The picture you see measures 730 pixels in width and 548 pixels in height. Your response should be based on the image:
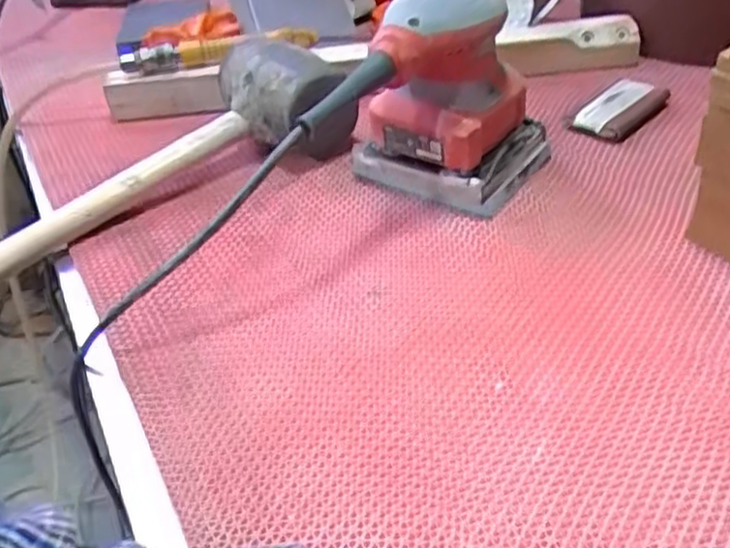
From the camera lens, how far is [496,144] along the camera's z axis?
530 millimetres

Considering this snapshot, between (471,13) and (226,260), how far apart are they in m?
0.23

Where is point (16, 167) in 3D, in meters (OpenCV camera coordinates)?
(-0.378, -0.116, 0.803)

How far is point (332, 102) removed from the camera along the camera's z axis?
1.428 ft

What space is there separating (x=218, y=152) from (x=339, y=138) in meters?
0.10

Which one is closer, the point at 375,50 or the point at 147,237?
the point at 375,50

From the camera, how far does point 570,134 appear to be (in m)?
0.60

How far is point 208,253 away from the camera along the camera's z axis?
51.6 centimetres

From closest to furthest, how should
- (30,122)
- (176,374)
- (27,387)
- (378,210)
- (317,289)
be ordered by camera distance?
1. (176,374)
2. (317,289)
3. (378,210)
4. (30,122)
5. (27,387)

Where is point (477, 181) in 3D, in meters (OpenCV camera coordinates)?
(0.079, -0.064, 0.515)

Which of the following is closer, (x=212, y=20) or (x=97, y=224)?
(x=97, y=224)

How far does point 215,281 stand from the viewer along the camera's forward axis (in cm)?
49.0

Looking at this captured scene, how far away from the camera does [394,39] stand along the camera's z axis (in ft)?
1.52

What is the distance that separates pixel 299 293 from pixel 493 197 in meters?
0.16

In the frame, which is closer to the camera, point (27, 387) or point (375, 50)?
point (375, 50)

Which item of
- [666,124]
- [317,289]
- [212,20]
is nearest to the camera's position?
[317,289]

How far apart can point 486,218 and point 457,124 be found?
7.0cm

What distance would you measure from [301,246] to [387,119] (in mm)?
116

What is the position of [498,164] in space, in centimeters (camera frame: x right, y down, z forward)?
(9.6, -7.9, 53.1)

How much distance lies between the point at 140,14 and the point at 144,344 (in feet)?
1.89

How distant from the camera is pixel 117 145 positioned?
0.71m

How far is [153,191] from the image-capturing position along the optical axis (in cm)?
56.5

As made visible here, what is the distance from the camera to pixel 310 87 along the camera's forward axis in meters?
0.56
